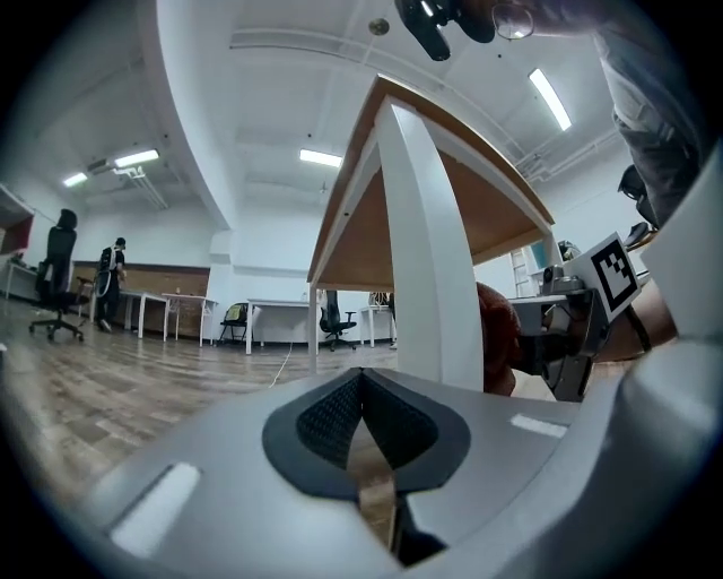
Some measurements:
### How far apart are the spot at pixel (250, 327) and the spot at pixel (336, 262) in real space, point to point?
My estimate is 1.87 m.

### Quick one: depth of the spot at pixel (243, 160)?
I'd say 2.27 m.

### how far past the spot at pixel (217, 300) is the spot at pixel (251, 228), depth-wise
It's 0.45 m deeper.

### The spot at pixel (336, 262) — depth?
Somewhere near 0.84 m.

